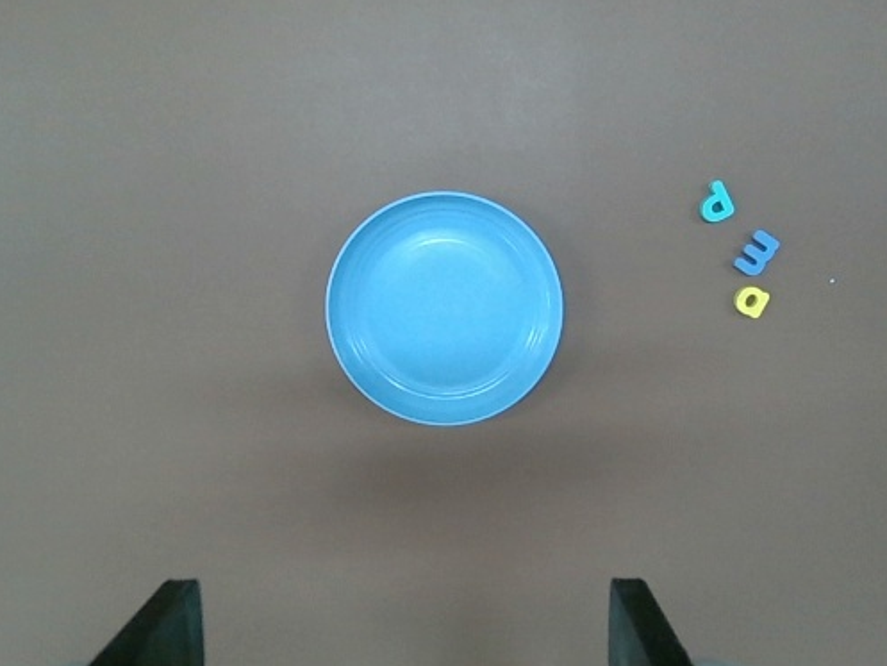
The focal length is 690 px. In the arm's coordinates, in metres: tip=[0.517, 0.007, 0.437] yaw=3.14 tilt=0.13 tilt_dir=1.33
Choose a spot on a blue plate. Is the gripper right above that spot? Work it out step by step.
Blue plate: pixel (443, 288)
Spot straight below the gripper: (455, 295)
Error right in the picture ≈ -0.010 m
Error up in the picture ≈ 0.007 m
Picture right, in the arm's axes = (cos(yaw), sin(yaw)) = (cos(3.14), sin(3.14)) = (-1.000, 0.002)
Picture up, in the arm's axes = (-sin(yaw), cos(yaw)) = (-0.002, -1.000)
Move = error right × picture right + error up × picture up = -0.010 × (-1.000, 0.002) + 0.007 × (-0.002, -1.000) = (0.010, -0.007) m
New position = tip + move = (0.517, 0.007) + (0.010, -0.007) = (0.527, 0.000) m
Length of the move = √(0.010² + (-0.007)²) = 0.012 m
Lined up (within 0.02 m)? 0.012 < 0.02, so yes
